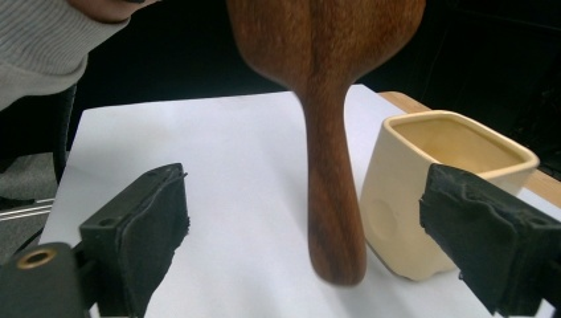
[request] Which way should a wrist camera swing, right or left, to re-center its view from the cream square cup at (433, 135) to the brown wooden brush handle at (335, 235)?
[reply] left
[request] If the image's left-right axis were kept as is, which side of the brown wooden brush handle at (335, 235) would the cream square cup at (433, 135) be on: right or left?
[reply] right
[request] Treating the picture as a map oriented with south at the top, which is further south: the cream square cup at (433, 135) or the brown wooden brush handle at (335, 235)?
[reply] the cream square cup
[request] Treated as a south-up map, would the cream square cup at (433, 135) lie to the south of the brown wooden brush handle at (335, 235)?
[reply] yes
